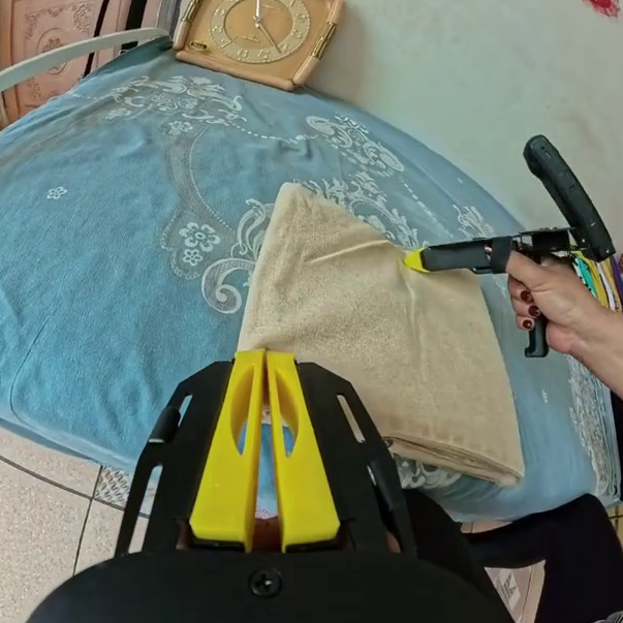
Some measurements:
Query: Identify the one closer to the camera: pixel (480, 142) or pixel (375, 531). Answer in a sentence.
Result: For pixel (480, 142) versus pixel (375, 531), closer to the camera is pixel (375, 531).
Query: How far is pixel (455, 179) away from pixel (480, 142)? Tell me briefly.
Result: Straight-line distance, pixel (455, 179) to pixel (480, 142): 0.264m.
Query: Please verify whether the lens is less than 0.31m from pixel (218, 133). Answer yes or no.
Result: no
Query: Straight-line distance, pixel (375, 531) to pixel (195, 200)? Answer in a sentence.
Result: The direct distance between pixel (375, 531) and pixel (195, 200) works out to 0.366m.
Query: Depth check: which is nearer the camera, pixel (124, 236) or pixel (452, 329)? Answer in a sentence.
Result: Of pixel (124, 236) and pixel (452, 329), nearest the camera position is pixel (124, 236).
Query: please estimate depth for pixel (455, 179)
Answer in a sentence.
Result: The z-distance from the camera to pixel (455, 179) is 0.862m.
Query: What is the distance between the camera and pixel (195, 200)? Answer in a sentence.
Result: The camera is separated from pixel (195, 200) by 0.328m.
